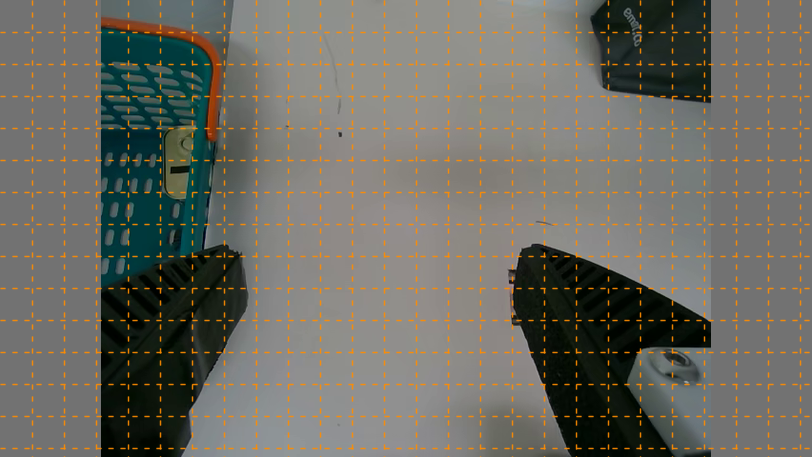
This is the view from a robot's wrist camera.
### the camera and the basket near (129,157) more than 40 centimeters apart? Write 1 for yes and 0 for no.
1

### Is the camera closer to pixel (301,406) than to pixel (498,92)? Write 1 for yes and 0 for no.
1

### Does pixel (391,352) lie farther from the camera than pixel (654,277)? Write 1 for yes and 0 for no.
0

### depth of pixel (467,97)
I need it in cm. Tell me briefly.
Pixel (467,97) sits about 46.5 centimeters away.

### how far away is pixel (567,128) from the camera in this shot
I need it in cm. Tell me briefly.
Maybe 48.0 centimeters.

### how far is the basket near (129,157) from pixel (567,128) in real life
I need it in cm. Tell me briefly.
They're about 58.4 centimeters apart.

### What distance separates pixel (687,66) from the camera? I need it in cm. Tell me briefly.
46.6 centimeters.

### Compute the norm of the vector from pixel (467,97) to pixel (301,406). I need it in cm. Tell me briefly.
They're about 39.0 centimeters apart.

